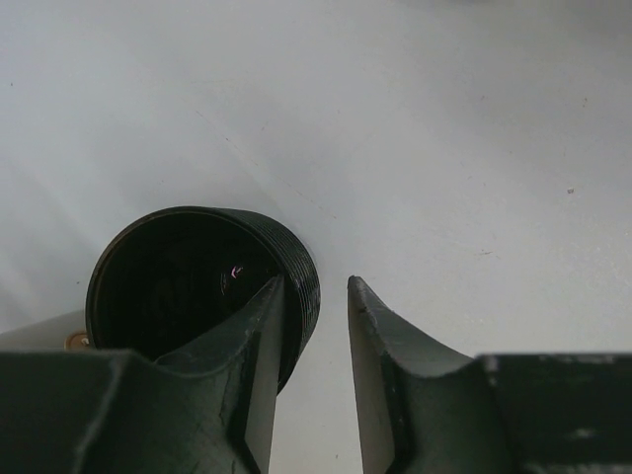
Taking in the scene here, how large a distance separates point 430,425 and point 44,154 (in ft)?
1.22

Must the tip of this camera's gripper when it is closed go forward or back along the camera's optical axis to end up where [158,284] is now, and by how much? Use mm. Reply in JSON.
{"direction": "forward", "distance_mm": 49}

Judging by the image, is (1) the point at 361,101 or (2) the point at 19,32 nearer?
(1) the point at 361,101

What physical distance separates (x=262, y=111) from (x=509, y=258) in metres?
0.21

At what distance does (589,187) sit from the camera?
260mm

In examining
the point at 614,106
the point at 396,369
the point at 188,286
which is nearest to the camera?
the point at 396,369

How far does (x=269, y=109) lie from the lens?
28.8 centimetres

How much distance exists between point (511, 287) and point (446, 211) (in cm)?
7.0

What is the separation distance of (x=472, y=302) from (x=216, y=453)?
24.7 centimetres

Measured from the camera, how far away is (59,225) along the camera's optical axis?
0.32 m

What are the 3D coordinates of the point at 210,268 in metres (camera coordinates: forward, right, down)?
(0.237, -0.067, 0.017)

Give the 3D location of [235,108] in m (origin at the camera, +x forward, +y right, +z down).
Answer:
(0.292, -0.064, -0.100)

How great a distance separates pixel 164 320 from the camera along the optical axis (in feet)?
0.66

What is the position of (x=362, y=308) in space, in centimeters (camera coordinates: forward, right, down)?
(10.8, 1.2, 1.9)

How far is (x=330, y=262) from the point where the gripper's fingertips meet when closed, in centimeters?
13.9

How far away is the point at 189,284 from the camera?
8.70 inches

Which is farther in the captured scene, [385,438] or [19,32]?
[19,32]

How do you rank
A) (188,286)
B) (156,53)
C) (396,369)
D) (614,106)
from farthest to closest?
(156,53) > (614,106) > (188,286) > (396,369)

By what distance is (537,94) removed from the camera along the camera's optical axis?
0.859ft

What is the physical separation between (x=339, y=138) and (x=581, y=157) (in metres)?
0.17

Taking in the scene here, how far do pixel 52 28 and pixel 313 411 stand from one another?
371 millimetres

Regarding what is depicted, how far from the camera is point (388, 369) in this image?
0.07m

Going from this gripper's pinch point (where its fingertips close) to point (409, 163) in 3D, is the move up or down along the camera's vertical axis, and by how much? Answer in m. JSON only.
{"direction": "up", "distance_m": 0.073}

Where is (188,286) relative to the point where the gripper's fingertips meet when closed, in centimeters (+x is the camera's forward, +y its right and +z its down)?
(7.1, -7.3, 0.9)

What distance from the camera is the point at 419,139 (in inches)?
10.81

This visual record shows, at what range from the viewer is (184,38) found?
0.969ft

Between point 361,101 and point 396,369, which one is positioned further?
point 361,101
